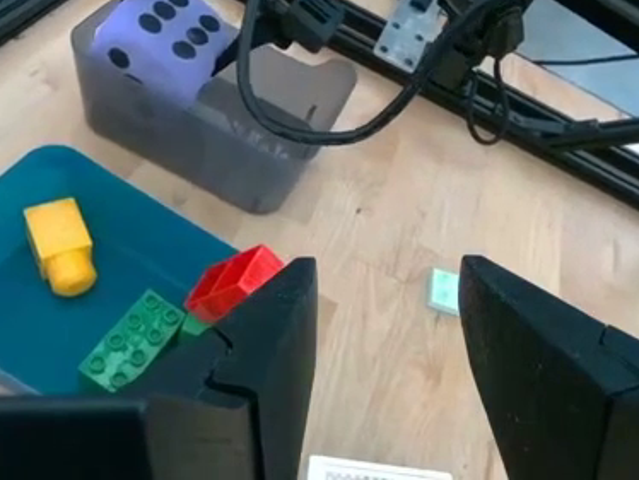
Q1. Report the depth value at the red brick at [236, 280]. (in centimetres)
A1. about 30.6 cm

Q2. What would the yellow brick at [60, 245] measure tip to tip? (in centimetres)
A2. about 6.2 cm

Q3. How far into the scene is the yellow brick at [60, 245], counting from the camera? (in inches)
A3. about 13.5 in

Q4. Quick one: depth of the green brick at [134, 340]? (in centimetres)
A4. about 33.5 cm

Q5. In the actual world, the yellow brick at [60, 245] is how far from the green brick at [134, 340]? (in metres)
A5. about 0.075 m

